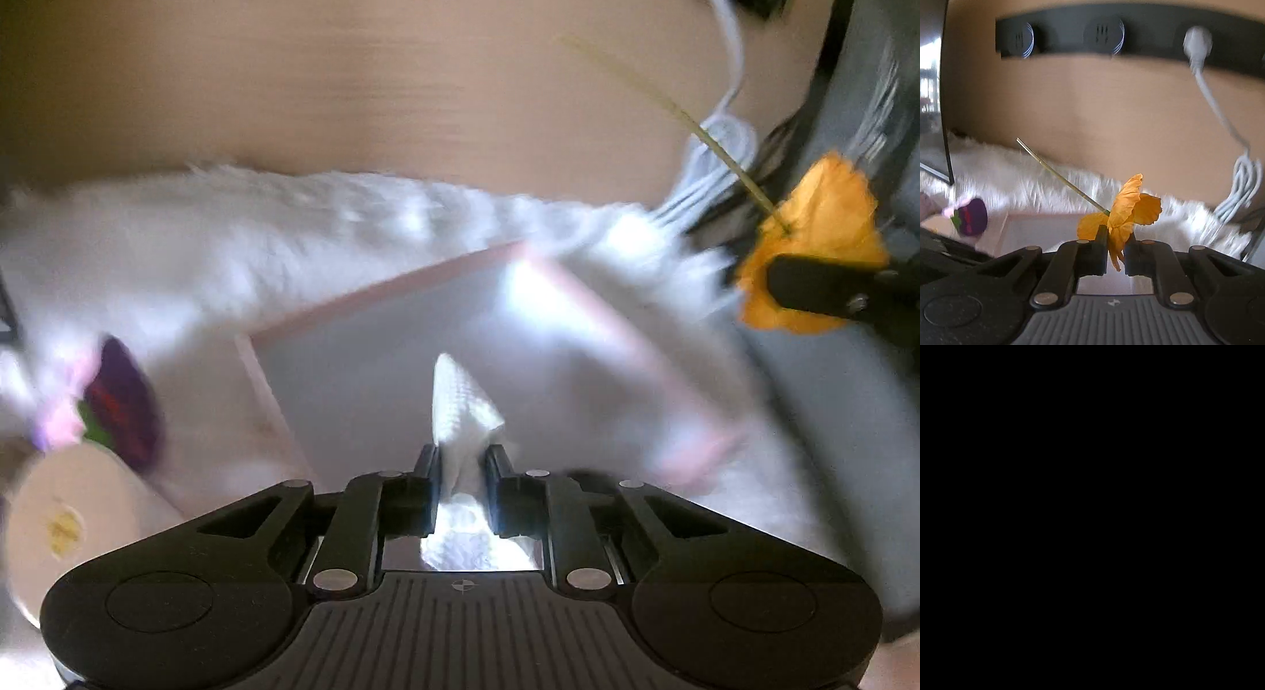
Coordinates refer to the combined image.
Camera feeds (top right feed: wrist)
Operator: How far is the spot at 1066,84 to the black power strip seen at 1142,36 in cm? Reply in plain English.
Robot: Around 14.5 cm.
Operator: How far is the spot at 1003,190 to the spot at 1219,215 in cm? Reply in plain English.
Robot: Around 37.8 cm.
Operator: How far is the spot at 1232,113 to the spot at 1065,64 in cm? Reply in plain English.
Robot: Around 26.1 cm.
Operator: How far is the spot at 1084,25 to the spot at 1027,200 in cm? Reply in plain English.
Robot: Around 30.2 cm.
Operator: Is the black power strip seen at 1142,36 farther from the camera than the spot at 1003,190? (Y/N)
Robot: N
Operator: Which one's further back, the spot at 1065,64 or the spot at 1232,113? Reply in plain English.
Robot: The spot at 1065,64, it's more distant.
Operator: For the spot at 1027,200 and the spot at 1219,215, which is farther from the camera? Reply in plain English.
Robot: That would be the spot at 1027,200.
